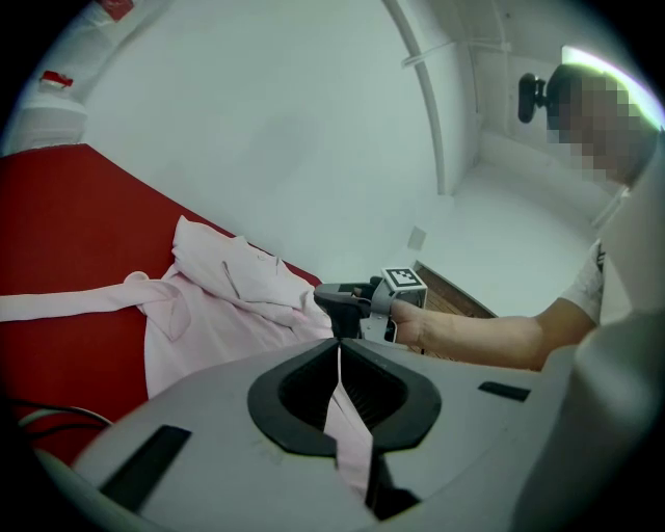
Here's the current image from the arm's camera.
Which one is farther, camera-wise: the point at (x=326, y=171) or the point at (x=403, y=227)?

The point at (x=403, y=227)

Can you estimate how far the point at (x=339, y=250) is from the point at (x=331, y=265)?

4.1 inches

Estimate the camera's range to the point at (x=480, y=303).

41.6 inches

how about the point at (x=339, y=250), is it farther than 70 inches from the camera

No

